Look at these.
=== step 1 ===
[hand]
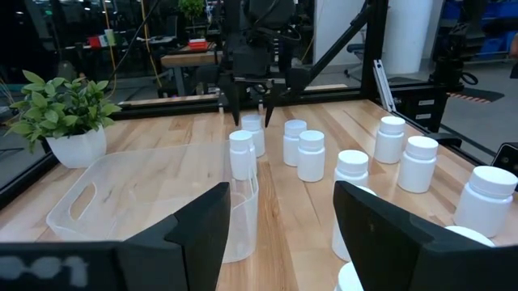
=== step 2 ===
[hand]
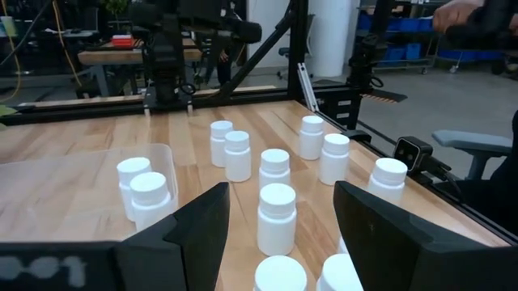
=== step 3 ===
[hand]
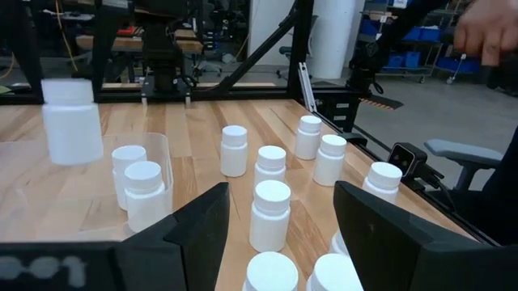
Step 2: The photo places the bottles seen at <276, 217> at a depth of 25.4 cm.
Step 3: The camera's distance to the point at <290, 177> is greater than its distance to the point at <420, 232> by 34.8 cm.
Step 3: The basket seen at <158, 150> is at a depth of 33.5 cm.
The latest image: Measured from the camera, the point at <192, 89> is 71.2 cm away.
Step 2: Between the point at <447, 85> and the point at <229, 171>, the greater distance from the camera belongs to the point at <447, 85>.
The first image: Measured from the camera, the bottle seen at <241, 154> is 38.9 cm away.
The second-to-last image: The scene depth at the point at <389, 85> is 436.9 cm.
